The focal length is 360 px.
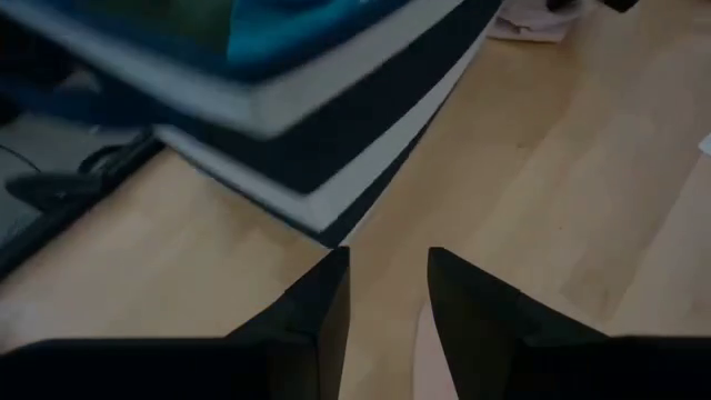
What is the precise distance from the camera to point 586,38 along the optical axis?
1.429ft

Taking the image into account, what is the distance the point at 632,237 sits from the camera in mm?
322

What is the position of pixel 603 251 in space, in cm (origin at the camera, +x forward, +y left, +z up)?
(31.9, -21.9, -4.3)

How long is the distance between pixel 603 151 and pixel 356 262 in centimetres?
27.6

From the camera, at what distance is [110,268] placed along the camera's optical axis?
1.212ft

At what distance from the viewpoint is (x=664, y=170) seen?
34.7cm

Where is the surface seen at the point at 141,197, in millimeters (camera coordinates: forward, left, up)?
(405, 246, 7)

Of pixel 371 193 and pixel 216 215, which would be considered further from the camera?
pixel 216 215

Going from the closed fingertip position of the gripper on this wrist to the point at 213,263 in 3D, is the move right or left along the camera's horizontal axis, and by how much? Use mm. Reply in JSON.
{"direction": "left", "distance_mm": 154}

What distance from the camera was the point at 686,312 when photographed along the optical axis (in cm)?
29.0

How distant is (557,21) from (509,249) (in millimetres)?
297

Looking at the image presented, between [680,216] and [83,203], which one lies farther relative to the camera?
[83,203]

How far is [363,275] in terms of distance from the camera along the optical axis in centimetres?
33.3

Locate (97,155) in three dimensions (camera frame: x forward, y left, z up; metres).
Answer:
(0.427, 0.313, 0.058)

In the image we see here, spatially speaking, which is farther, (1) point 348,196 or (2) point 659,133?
(2) point 659,133

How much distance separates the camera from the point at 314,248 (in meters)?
0.351

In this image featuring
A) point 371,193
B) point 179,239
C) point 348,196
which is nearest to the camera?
point 348,196

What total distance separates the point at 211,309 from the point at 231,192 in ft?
0.410

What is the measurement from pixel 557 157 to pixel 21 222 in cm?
57.4

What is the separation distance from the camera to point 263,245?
360mm

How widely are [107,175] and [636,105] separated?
0.594 m

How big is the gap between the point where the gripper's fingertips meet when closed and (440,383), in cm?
21.4

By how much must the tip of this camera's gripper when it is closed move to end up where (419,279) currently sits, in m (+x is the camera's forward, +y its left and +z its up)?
(0.216, -0.045, -0.050)

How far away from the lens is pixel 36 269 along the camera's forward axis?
379 millimetres

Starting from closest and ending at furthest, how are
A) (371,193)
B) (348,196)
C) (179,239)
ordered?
(348,196) → (371,193) → (179,239)

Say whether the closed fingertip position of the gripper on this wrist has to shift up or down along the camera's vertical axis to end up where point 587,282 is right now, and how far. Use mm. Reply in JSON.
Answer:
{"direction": "down", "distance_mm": 50}

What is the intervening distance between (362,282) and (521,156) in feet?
0.686
